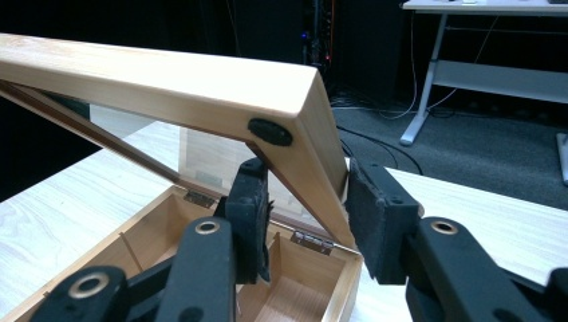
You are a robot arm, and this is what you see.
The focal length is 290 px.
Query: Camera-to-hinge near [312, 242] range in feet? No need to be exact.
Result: Approx. 1 foot
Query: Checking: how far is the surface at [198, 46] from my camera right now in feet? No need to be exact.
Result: Approx. 5 feet
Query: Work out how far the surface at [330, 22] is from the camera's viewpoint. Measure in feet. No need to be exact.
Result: Approx. 6 feet
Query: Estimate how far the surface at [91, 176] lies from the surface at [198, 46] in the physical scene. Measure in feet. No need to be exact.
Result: Approx. 4 feet
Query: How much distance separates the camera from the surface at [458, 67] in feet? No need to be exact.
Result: Approx. 6 feet
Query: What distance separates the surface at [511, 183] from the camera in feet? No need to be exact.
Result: Approx. 5 feet
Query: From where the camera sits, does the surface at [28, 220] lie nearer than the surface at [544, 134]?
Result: Yes
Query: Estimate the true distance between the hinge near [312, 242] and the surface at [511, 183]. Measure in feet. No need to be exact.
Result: Approx. 5 feet
